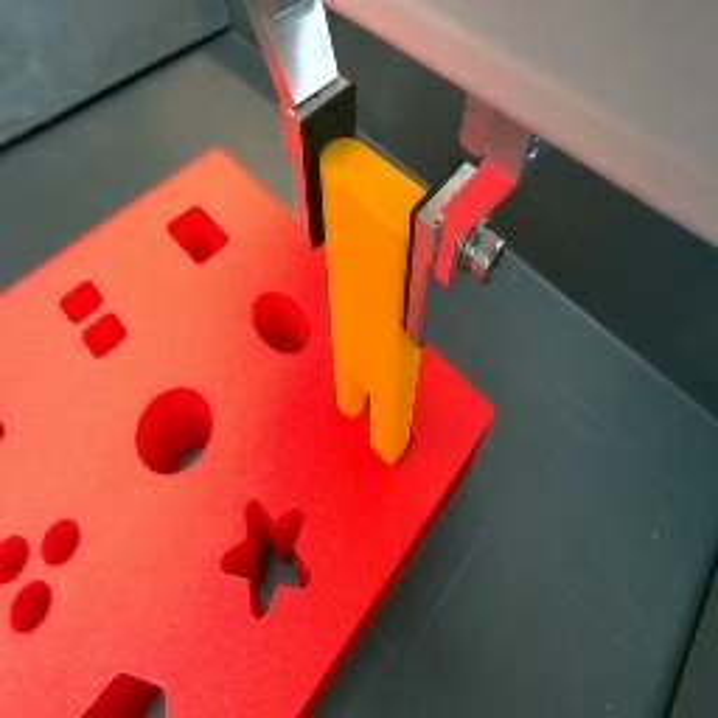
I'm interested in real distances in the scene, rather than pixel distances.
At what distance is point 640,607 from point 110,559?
0.252 m

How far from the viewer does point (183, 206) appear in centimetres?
26.7

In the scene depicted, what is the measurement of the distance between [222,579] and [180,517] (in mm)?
28

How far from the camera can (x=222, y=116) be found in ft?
1.296

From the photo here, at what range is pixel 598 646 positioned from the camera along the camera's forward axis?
0.213 meters

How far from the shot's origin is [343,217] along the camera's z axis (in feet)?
0.433

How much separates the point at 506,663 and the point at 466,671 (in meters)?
0.020

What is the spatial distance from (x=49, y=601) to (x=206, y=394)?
3.42 inches

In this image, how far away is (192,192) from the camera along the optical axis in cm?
27.3

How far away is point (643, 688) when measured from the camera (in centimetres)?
20.5

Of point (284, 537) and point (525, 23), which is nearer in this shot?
point (525, 23)

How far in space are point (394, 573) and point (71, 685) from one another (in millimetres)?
123

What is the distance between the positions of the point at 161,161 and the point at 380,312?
0.990ft

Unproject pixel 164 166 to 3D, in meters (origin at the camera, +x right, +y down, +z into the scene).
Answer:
(-0.155, -0.120, 0.361)

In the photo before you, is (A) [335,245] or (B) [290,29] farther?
(A) [335,245]

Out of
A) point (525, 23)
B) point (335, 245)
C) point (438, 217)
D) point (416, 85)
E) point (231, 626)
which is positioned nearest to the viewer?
point (525, 23)

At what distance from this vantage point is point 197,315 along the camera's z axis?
23.0 centimetres

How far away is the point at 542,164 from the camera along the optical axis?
290mm

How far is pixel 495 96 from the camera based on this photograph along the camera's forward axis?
2.94 inches

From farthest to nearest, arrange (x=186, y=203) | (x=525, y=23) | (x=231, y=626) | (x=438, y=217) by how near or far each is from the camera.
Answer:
(x=186, y=203), (x=231, y=626), (x=438, y=217), (x=525, y=23)

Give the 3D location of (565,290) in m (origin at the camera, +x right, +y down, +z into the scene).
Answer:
(0.154, -0.037, 0.313)

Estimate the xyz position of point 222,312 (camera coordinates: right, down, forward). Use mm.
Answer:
(-68, -18, 232)

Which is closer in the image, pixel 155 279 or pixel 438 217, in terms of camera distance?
pixel 438 217
